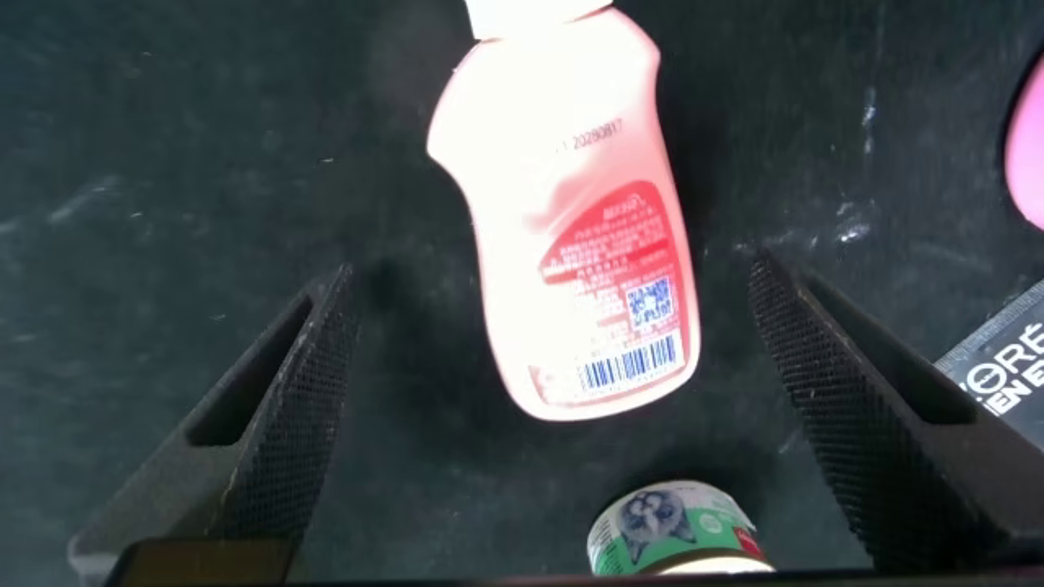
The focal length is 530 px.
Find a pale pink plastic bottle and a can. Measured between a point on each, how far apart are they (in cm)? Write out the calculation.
Pale pink plastic bottle: at (571, 243), depth ≈ 11.4 cm
Can: at (674, 530), depth ≈ 17.9 cm
Difference in the image plane ≈ 10.2 cm
Depth difference = 17.9 - 11.4 = 6.5 cm
Distance = √(difference in the image plane² + depth difference²) = √(10.2² + 6.5²) = 12.1 cm
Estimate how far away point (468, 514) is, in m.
0.20
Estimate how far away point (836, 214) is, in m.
0.15
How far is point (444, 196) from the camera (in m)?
0.14
